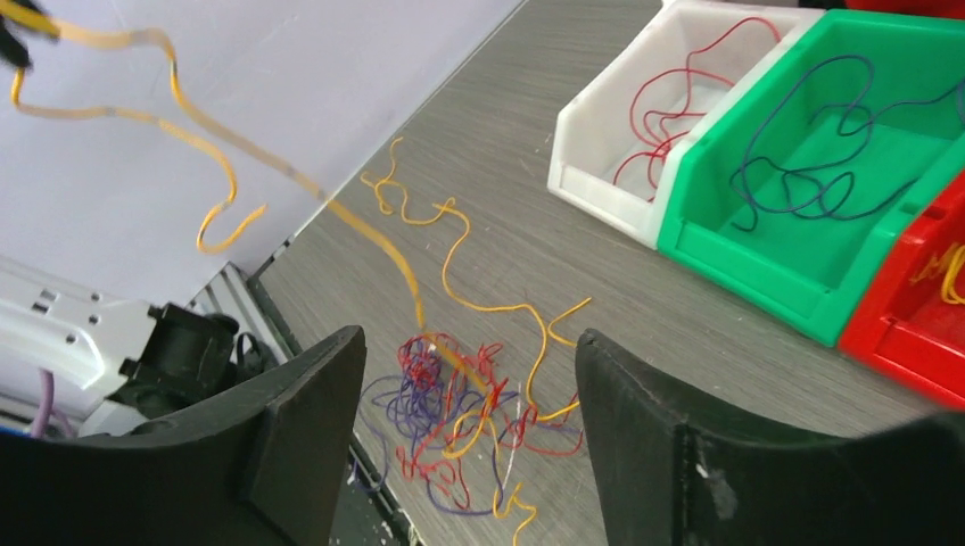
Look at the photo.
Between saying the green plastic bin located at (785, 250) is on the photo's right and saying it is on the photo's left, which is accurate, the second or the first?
the first

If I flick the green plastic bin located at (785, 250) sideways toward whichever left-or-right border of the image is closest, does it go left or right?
right

